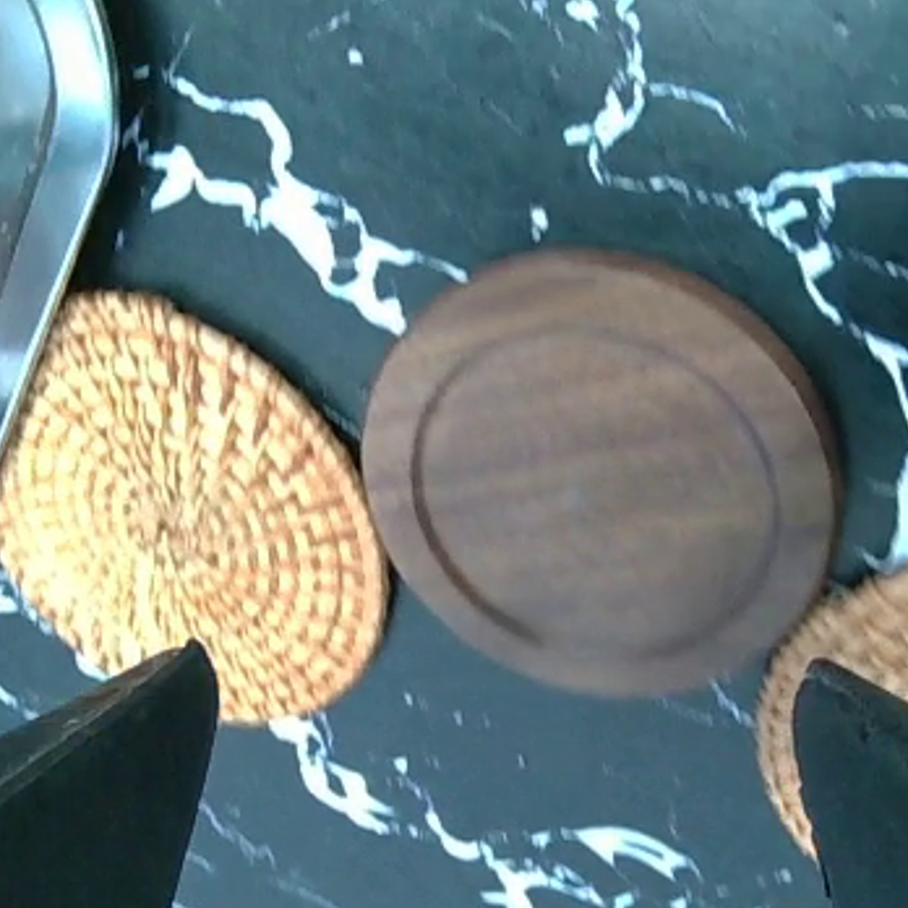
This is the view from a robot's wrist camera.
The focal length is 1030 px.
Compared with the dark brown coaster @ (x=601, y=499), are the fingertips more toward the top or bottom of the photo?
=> bottom
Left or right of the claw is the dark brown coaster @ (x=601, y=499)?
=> right
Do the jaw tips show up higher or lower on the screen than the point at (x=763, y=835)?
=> higher
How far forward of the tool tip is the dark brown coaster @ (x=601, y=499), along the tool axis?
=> approximately 4.5 cm
